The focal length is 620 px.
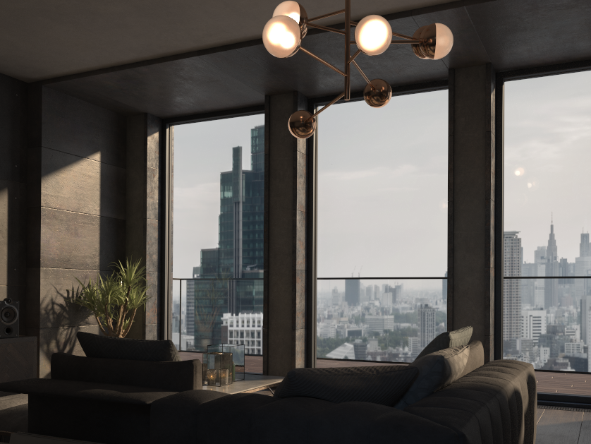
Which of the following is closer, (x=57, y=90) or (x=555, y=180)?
(x=555, y=180)

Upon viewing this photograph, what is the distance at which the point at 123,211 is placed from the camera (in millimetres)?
7343

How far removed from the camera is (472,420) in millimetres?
1876

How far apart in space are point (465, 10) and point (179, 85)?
2.96 metres

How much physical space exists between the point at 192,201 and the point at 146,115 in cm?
110

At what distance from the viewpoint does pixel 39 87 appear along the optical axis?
6.47 m

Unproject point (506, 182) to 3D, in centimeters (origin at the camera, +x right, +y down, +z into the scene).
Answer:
(193, -36, 571)

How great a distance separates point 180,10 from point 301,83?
168 centimetres

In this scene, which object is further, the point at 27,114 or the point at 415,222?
the point at 27,114

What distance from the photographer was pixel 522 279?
5.55m

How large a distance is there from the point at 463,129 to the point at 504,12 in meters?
1.23

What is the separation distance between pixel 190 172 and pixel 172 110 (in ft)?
2.32

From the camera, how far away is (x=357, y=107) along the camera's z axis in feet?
21.2

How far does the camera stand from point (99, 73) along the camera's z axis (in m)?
6.12

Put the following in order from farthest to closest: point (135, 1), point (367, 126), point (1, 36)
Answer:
1. point (367, 126)
2. point (1, 36)
3. point (135, 1)

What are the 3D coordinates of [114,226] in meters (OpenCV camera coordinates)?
(-2.05, 0.06, 7.20)

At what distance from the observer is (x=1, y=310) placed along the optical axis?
551cm

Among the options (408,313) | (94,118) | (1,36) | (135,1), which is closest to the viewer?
(135,1)

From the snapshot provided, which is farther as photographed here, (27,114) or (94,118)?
(94,118)

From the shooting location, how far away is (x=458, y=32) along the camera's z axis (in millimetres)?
5019

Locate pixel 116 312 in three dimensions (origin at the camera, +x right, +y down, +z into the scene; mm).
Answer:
(-2047, 1032, 7120)

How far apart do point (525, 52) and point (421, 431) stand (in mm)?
4460

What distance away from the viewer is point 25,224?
251 inches
